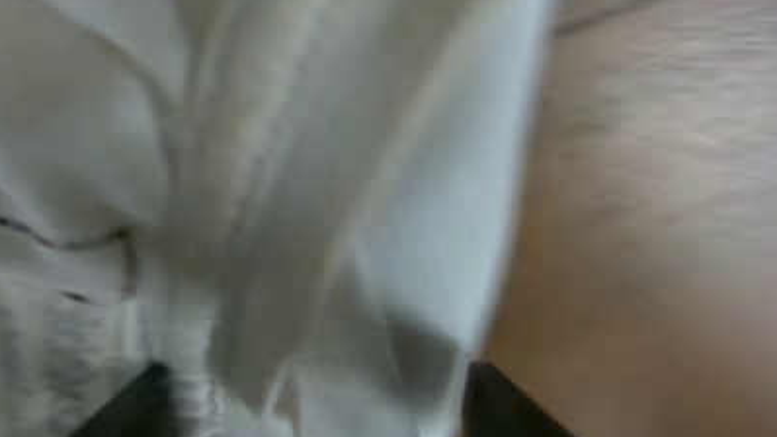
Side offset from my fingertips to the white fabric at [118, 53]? 3.1 centimeters to the left
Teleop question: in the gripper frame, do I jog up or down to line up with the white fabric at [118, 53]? up
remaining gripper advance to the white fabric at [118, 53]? 2.6 centimeters
